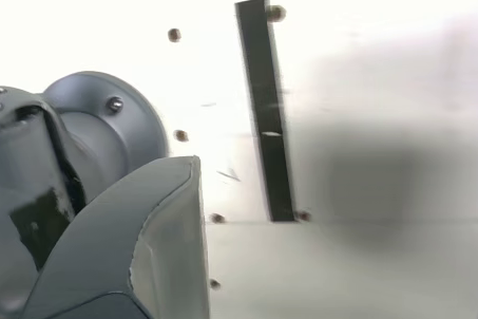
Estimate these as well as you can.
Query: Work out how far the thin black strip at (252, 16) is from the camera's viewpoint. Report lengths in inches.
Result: Approximately 9.3 inches
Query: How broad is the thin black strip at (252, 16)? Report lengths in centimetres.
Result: Approximately 1.8 centimetres
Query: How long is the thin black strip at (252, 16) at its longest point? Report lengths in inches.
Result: Approximately 5.8 inches
